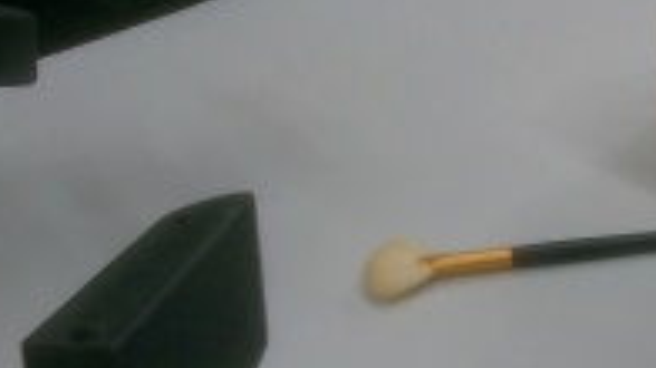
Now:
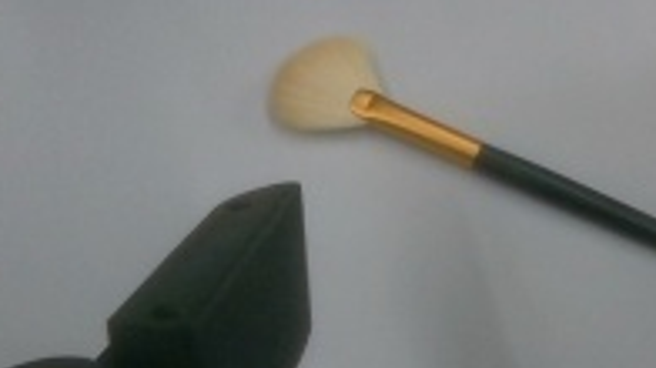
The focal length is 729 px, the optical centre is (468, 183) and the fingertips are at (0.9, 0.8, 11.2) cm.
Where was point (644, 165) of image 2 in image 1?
[611, 216]
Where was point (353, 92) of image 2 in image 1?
[415, 261]
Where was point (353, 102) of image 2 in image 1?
[418, 264]
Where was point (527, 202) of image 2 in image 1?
[559, 269]
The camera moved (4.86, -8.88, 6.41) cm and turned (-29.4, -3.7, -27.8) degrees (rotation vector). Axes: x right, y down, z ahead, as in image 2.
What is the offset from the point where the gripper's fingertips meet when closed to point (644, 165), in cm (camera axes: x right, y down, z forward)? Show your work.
Same point in image 1: (611, 216)
Lens distortion: small
Corrected for the turn = (611, 216) rotated by (29.4, 3.7, 27.8) degrees = (736, -84)
Disparity in y = -84 - 165 = -249 px
Pixels from centre = -84 - 183 = -267 px
Depth = (focal length * move down - pixels from centre * move ahead) / disparity = (729 * (-8.88) - (-267) * 6.41) / (-249) = (-6473.52 - (-1711.47)) / (-249) = -4762.05 / (-249) = 19.1 cm
Right of the camera = (x - centre x) * depth / focal length = (644 - 468) * 19.1 / 729 = 4.6 cm
Down from the camera = (y - centre y) * depth / focal length = (165 - 183) * 19.1 / 729 = -0.5 cm
From the fingertips = (right, down, depth) - fingertips = (4.6, -0.5, 19.1) - (0.9, 0.8, 11.2) = (3.7, -1.3, 7.9) cm
Between the fingers? no
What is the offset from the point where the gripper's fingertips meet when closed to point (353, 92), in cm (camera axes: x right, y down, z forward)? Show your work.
Same point in image 1: (415, 261)
Lens distortion: small
Corrected for the turn = (415, 261) rotated by (29.4, 3.7, 27.8) degrees = (522, -141)
Disparity in y = -141 - 92 = -233 px
Pixels from centre = -141 - 183 = -324 px
Depth = (focal length * move down - pixels from centre * move ahead) / disparity = (729 * (-8.88) - (-324) * 6.41) / (-233) = (-6473.52 - (-2076.84)) / (-233) = -4396.68 / (-233) = 18.9 cm
Right of the camera = (x - centre x) * depth / focal length = (353 - 468) * 18.9 / 729 = -3.0 cm
Down from the camera = (y - centre y) * depth / focal length = (92 - 183) * 18.9 / 729 = -2.4 cm
From the fingertips = (right, down, depth) - fingertips = (-3.0, -2.4, 18.9) - (0.9, 0.8, 11.2) = (-3.9, -3.2, 7.7) cm
Between the fingers? no
